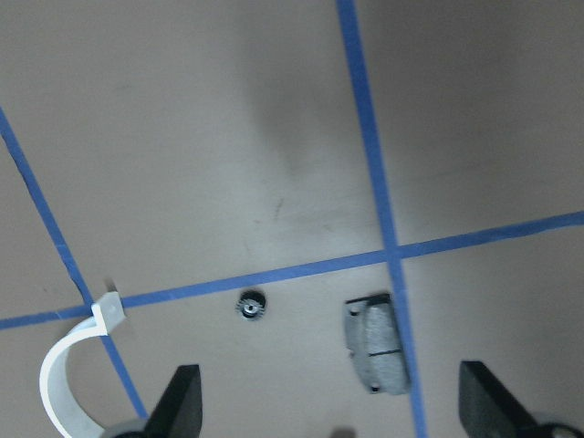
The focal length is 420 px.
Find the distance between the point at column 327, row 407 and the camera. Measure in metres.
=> 0.356 m
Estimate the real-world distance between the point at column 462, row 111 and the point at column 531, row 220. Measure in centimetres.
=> 8.8 cm
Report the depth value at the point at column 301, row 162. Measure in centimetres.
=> 27.8 cm
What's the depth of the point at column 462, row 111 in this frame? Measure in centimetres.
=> 25.6 cm
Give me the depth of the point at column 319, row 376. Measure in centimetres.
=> 34.4 cm
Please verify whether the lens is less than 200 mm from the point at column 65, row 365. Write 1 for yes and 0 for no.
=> 0
